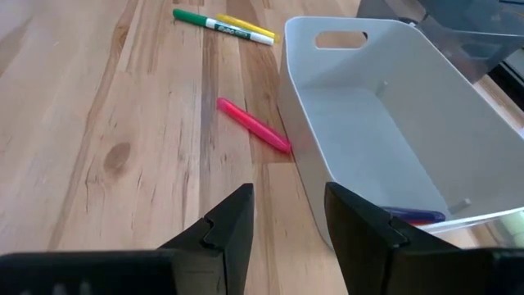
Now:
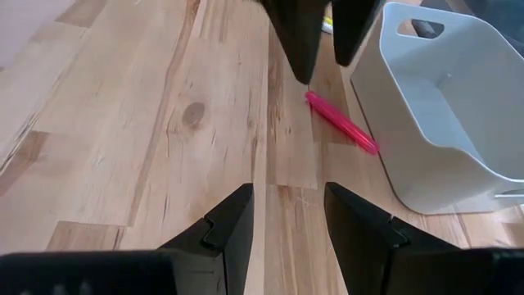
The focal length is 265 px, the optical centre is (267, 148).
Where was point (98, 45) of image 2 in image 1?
[8, 96]
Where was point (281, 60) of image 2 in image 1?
[216, 81]
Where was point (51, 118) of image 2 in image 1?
out of view
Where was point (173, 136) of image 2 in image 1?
[94, 185]
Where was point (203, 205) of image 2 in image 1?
hidden
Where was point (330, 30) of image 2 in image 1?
[268, 43]
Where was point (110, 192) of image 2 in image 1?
hidden
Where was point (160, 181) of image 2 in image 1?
[77, 240]
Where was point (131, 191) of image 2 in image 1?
hidden
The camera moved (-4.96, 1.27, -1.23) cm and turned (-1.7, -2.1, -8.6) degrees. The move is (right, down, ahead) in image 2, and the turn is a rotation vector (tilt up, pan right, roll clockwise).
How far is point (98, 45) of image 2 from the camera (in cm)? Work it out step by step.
In image 1: (8, 96)
Lens distortion: small
Corrected for the turn = (8, 96) rotated by (1.7, 2.1, 8.6) degrees = (35, 53)
Parallax in x = 35 − 98 = -63 px
Pixels from centre = 35 − 267 = -232 px
Depth = (focal length × move right − pixels from centre × move ahead) / parallax = (265 × (-4.96) − (-232) × (-1.23)) / (-63) = (-1314.4 − 285.36) / (-63) = -1599.76 / (-63) = 25.4 cm
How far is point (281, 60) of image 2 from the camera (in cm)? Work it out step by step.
In image 1: (216, 81)
Lens distortion: small
Corrected for the turn = (216, 81) rotated by (1.7, 2.1, 8.6) degrees = (237, 67)
Parallax in x = 237 − 281 = -44 px
Pixels from centre = 237 − 267 = -30 px
Depth = (focal length × move right − pixels from centre × move ahead) / parallax = (265 × (-4.96) − (-30) × (-1.23)) / (-44) = (-1314.4 − 36.9) / (-44) = -1351.3 / (-44) = 30.7 cm
